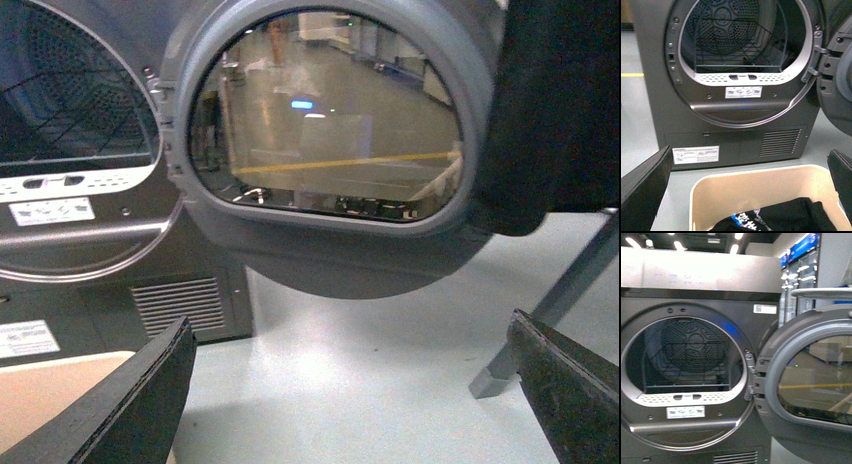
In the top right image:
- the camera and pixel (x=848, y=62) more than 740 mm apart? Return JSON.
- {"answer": false}
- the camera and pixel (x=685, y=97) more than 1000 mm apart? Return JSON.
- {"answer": false}
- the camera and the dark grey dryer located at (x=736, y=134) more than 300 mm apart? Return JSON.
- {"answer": true}
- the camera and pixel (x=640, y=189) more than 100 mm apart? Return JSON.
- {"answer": false}
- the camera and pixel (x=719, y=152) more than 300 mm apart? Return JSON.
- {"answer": true}
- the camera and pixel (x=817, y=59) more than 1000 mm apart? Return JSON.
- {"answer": false}
